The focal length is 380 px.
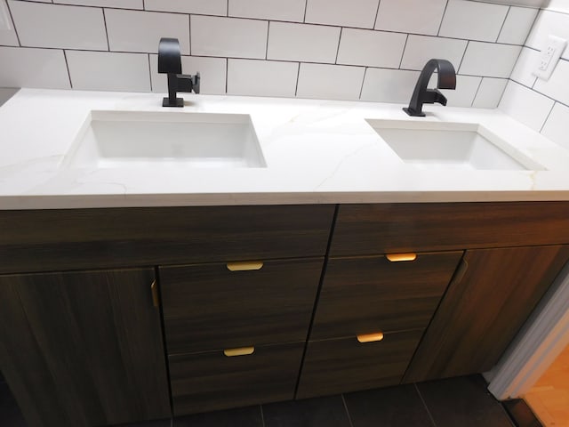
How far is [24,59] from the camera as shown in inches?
41.5

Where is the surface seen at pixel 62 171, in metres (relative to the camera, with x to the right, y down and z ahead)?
(-0.44, -0.08, 0.76)

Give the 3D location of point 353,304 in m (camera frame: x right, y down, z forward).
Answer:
(0.19, 0.25, 1.04)

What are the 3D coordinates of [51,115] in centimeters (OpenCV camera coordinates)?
(-59, -25, 98)

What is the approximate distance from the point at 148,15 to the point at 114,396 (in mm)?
1061

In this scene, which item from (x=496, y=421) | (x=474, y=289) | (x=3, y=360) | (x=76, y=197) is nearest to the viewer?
(x=76, y=197)

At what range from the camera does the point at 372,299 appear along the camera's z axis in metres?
1.04

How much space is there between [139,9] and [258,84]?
15.1 inches

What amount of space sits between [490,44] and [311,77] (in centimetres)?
60

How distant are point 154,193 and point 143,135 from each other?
0.44 m

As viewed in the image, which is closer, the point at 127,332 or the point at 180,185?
the point at 180,185

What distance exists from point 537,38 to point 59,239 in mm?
1460

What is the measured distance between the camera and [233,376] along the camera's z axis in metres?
1.13

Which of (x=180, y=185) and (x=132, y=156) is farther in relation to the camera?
(x=132, y=156)

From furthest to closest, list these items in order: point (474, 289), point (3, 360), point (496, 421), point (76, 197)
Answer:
1. point (496, 421)
2. point (474, 289)
3. point (3, 360)
4. point (76, 197)

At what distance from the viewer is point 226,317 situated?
977 mm

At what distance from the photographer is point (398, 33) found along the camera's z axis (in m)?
1.19

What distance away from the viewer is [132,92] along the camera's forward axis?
1158 millimetres

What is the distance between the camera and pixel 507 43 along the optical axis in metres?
1.26

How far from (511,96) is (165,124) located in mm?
1153

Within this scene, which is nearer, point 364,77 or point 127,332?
point 127,332

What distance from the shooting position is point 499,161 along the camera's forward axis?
1.17 metres

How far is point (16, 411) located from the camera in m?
1.24
